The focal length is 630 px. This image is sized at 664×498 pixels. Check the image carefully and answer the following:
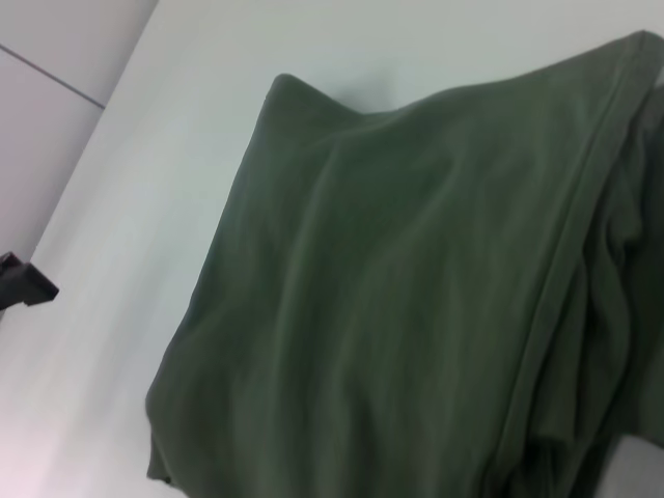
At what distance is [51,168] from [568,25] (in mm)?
632

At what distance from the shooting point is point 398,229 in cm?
27.2

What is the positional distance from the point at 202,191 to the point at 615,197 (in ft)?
1.11

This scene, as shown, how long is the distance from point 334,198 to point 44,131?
0.57 metres

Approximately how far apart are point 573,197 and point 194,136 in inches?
15.45

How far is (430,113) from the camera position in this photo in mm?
300

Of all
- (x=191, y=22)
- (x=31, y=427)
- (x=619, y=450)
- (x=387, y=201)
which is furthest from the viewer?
(x=191, y=22)

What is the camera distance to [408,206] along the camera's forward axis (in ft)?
0.91

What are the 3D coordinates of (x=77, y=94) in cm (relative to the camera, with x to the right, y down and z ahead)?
(-30.7, -18.6, 75.0)

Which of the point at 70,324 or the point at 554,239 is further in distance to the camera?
the point at 70,324

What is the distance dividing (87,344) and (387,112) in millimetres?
326

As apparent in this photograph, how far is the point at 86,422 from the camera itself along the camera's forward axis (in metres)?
0.48

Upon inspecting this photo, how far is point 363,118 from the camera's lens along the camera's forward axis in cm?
36.3

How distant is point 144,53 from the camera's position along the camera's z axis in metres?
0.72

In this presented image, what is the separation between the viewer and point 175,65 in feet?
2.10

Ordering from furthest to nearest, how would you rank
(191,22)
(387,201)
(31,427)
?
(191,22), (31,427), (387,201)

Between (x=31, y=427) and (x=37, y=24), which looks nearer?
(x=31, y=427)

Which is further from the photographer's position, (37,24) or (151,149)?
(37,24)

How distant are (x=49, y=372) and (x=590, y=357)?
48.6 centimetres

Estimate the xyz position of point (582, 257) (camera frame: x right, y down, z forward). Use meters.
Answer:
(0.083, 0.002, 0.215)

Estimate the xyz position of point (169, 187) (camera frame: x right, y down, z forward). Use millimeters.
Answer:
(-143, -55, 537)

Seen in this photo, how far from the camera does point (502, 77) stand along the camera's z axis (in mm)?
314

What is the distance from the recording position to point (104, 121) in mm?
729
